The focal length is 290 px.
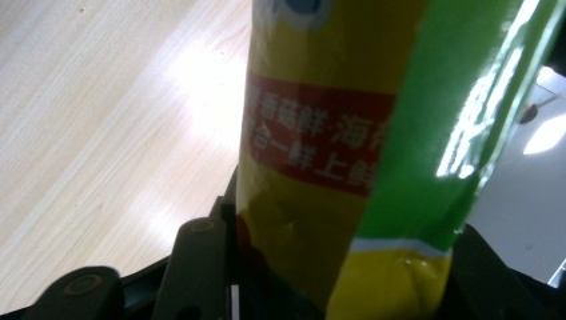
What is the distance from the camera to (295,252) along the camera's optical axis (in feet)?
0.20

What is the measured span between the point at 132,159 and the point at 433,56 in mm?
303

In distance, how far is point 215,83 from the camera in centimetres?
32.7

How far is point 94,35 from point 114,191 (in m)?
0.16

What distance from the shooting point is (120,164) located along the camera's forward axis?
281 mm

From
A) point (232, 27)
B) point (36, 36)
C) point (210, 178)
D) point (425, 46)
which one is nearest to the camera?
point (425, 46)

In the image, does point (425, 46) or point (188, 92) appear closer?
point (425, 46)

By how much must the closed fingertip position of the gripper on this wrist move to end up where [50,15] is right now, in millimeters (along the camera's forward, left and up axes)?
(49, 139, 88)

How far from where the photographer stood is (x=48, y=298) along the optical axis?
0.06 meters

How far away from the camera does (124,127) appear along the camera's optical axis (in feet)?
0.85

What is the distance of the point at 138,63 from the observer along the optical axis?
23.1 cm

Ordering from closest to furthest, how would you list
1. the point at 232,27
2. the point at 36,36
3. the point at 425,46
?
the point at 425,46 < the point at 36,36 < the point at 232,27

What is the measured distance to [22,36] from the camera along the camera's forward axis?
0.16 metres

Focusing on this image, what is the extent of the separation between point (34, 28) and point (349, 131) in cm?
19.7

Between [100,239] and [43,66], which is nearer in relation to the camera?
[43,66]

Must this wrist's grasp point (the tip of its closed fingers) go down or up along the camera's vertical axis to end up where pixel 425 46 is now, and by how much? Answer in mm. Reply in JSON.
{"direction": "up", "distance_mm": 23}

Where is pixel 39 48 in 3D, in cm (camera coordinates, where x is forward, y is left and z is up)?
(16.8, 14.2, 6.5)

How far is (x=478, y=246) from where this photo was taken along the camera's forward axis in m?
0.07

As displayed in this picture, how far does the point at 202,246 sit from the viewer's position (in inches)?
2.70

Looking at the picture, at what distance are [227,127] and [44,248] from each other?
0.23 meters

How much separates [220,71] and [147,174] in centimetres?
14.0

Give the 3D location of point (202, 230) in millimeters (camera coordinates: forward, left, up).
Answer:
(75, 21, -18)

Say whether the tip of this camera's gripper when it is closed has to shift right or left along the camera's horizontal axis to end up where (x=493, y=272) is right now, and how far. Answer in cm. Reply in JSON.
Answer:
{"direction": "right", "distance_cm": 3.6}

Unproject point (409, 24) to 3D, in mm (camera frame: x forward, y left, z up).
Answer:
(42, -18, 19)

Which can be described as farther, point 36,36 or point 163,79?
point 163,79

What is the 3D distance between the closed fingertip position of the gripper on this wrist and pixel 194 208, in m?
0.35

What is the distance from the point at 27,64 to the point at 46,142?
0.204 ft
